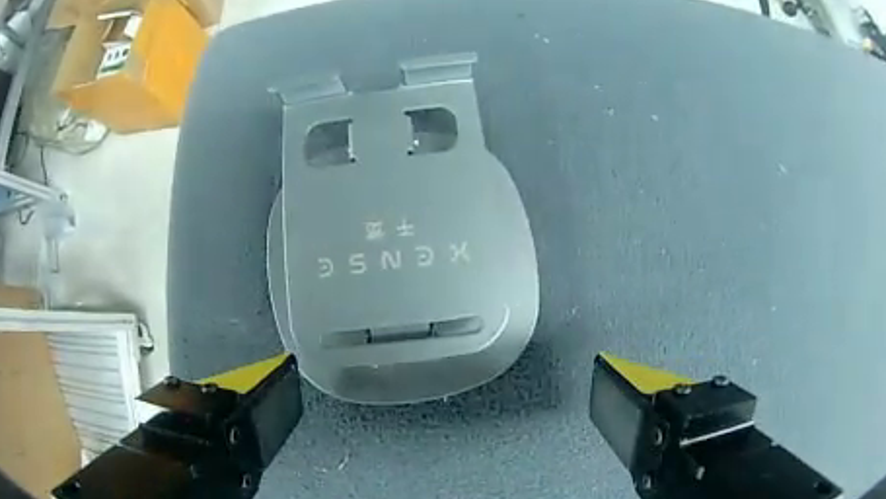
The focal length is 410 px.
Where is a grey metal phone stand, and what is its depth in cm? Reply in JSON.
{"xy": [402, 269], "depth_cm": 10.7}
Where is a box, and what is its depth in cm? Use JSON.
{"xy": [125, 80], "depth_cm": 70.5}
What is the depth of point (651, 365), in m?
0.122
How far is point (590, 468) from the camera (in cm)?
11.5
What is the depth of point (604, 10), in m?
0.151
